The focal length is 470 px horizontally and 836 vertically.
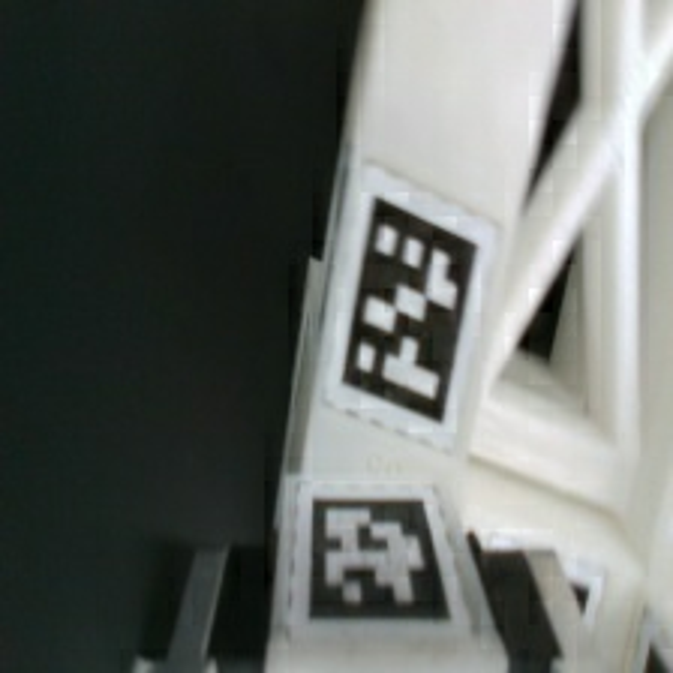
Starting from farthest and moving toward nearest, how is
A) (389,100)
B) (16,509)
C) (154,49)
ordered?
(16,509)
(154,49)
(389,100)

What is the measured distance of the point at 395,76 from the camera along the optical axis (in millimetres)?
80

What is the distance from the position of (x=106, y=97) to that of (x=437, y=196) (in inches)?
5.44

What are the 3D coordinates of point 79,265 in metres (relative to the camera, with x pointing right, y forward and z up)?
(-0.099, 0.180, 0.014)

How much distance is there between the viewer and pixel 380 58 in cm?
7.9

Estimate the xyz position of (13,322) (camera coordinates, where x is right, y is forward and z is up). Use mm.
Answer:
(-125, 182, 2)

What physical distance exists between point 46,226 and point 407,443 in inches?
6.04

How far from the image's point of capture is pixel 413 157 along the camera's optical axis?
0.269ft

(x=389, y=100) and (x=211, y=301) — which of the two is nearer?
(x=389, y=100)

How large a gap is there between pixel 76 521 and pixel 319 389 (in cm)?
15.6

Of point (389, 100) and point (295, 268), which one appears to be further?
point (295, 268)

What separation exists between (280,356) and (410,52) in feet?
0.396

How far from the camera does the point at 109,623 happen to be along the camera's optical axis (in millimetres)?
204

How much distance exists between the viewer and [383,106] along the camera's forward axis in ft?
0.263

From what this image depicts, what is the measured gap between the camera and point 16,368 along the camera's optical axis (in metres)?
0.184

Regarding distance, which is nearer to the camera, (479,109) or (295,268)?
(479,109)

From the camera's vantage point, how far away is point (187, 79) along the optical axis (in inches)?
6.76

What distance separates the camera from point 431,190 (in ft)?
0.272

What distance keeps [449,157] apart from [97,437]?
164 millimetres

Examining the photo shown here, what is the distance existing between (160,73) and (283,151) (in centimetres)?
4.6

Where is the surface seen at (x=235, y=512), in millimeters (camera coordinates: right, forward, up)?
(-44, 200, -43)

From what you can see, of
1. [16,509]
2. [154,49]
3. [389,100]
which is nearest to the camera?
[389,100]

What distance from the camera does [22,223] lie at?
176 millimetres
